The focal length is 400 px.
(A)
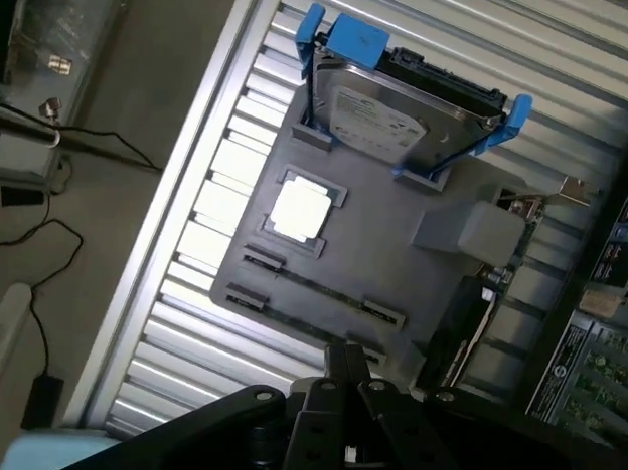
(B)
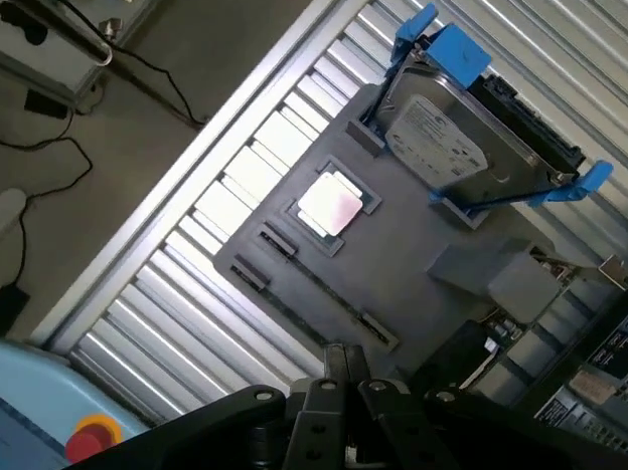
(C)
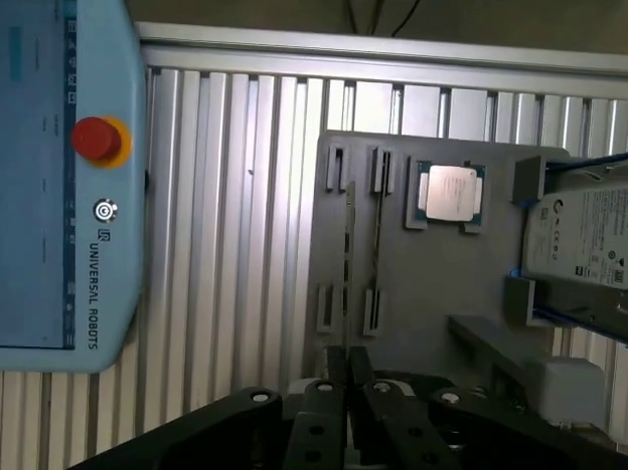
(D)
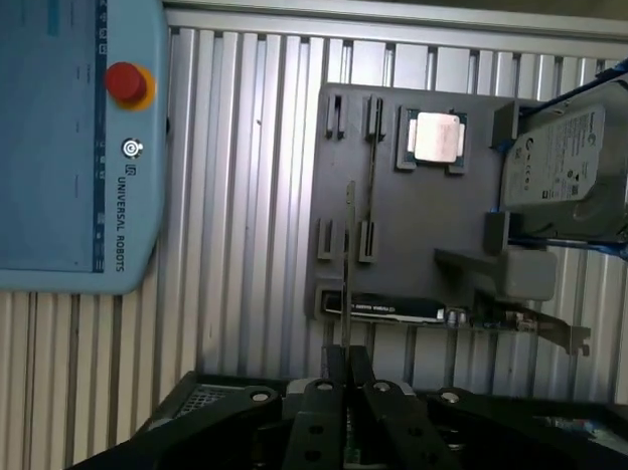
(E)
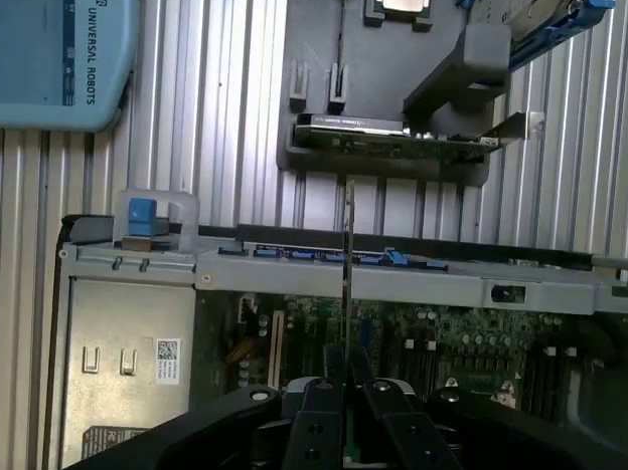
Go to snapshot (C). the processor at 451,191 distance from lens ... 30.9 centimeters
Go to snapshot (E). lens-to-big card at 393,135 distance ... 30.5 centimeters
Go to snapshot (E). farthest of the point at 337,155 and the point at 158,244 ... the point at 337,155
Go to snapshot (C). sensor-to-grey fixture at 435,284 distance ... 32.3 centimeters
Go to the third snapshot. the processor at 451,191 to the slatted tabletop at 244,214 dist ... 16.7 centimeters
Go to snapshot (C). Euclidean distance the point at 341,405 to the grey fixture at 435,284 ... 24.3 centimeters
